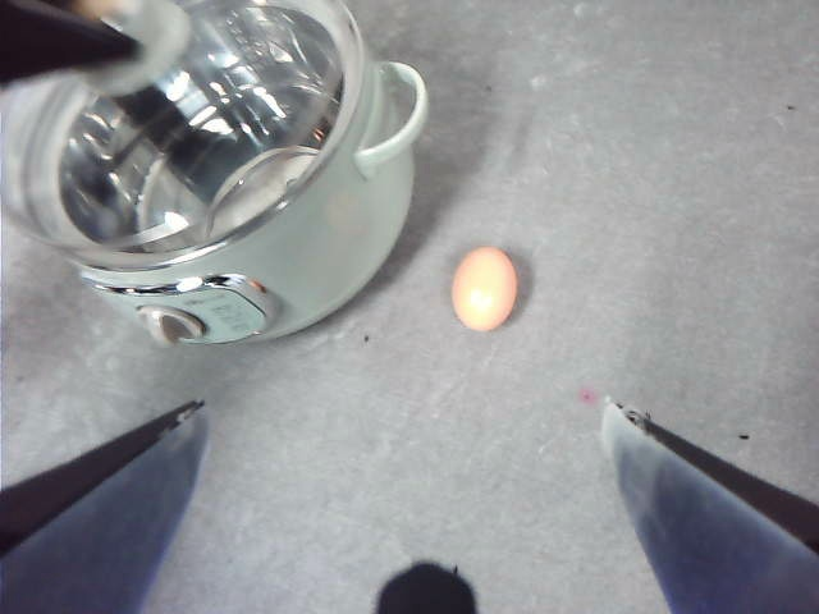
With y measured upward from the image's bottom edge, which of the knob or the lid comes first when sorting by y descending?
the lid
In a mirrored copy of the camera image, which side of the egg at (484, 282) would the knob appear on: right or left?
right
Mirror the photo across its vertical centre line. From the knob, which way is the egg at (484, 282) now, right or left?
left
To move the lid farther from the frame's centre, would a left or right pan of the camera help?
right
